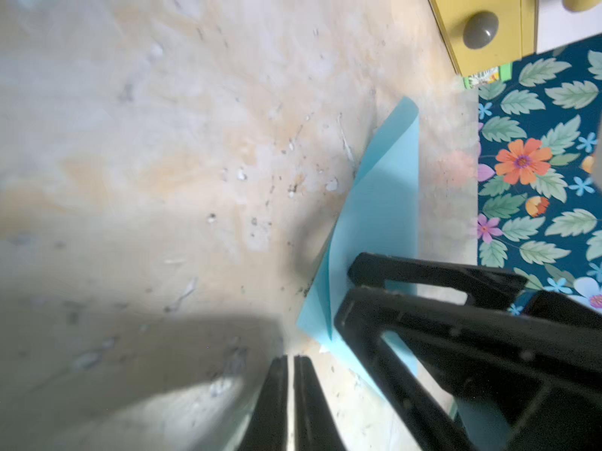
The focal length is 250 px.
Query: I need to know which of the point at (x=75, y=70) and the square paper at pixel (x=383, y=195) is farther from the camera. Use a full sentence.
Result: When the point at (x=75, y=70) and the square paper at pixel (x=383, y=195) are compared by camera distance, the farther is the square paper at pixel (x=383, y=195).
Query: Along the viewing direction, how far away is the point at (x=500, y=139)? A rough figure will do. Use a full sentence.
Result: Along the camera's viewing axis, the point at (x=500, y=139) is 582 millimetres out.
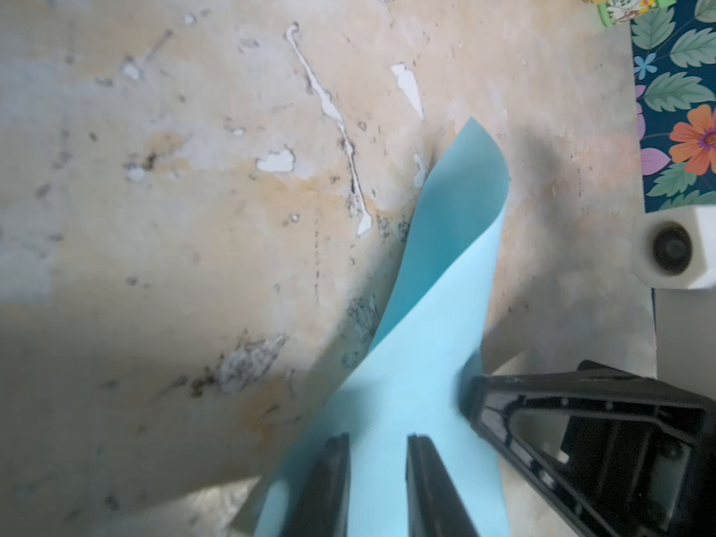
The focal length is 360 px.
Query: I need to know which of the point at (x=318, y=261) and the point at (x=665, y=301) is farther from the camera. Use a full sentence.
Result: When the point at (x=318, y=261) and the point at (x=665, y=301) are compared by camera distance, the farther is the point at (x=665, y=301).
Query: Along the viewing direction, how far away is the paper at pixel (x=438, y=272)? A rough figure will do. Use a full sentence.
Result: Along the camera's viewing axis, the paper at pixel (x=438, y=272) is 117 millimetres out.
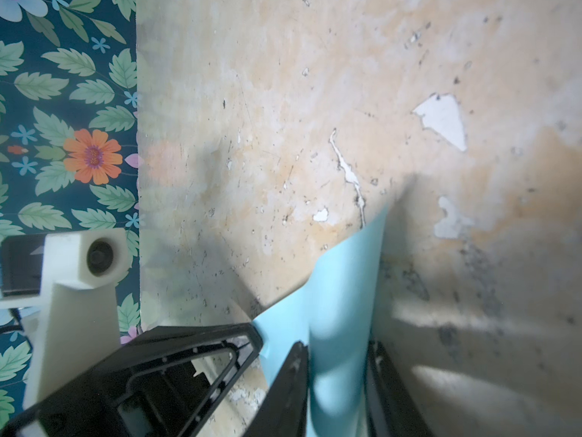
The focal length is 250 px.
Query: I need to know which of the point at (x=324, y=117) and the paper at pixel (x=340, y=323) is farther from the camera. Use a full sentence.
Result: When the point at (x=324, y=117) and the paper at pixel (x=340, y=323) are compared by camera distance, the farther is the point at (x=324, y=117).
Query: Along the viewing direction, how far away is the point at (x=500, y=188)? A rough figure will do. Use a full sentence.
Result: Along the camera's viewing axis, the point at (x=500, y=188) is 59 millimetres out.
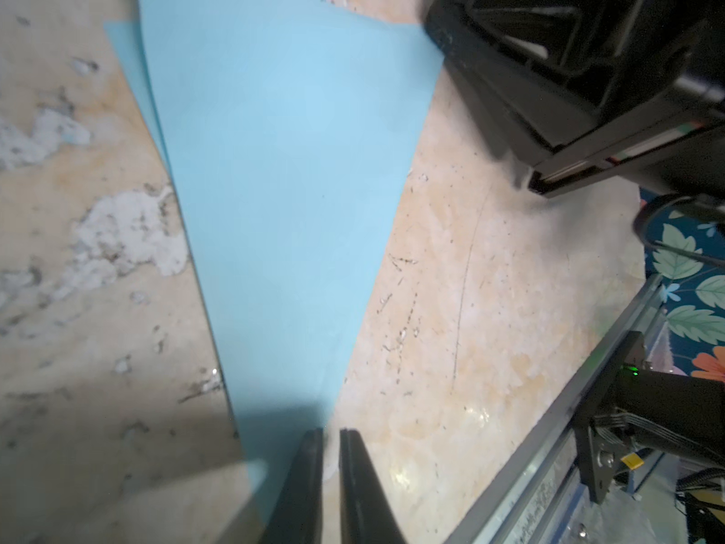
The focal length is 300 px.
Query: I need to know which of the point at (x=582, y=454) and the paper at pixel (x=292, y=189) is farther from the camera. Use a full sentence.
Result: When the point at (x=582, y=454) and the paper at pixel (x=292, y=189) are compared by camera distance, the farther is the point at (x=582, y=454).
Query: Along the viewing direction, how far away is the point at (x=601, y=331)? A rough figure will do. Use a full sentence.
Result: Along the camera's viewing axis, the point at (x=601, y=331) is 313 millimetres out.
